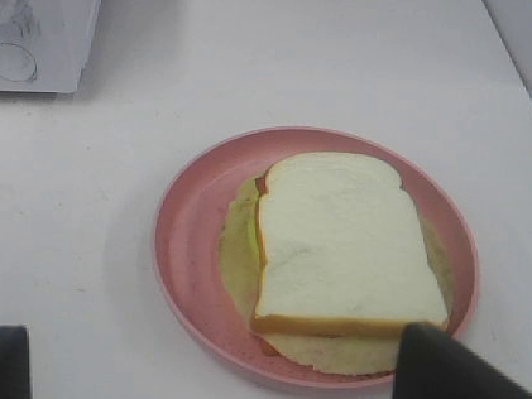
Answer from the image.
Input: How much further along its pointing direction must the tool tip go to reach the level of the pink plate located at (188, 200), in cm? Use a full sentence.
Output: Along where the gripper points, the separation between its tips and the pink plate located at (188, 200) is 31.6 cm.
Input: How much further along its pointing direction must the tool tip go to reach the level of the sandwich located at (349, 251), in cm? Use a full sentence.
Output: Along where the gripper points, the separation between its tips and the sandwich located at (349, 251) is 23.6 cm.
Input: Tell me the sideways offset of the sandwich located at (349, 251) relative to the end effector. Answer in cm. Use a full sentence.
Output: I need to move sideways to line up with the sandwich located at (349, 251), and the move is 8.5 cm to the right.
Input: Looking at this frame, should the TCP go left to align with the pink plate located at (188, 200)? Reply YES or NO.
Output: YES.
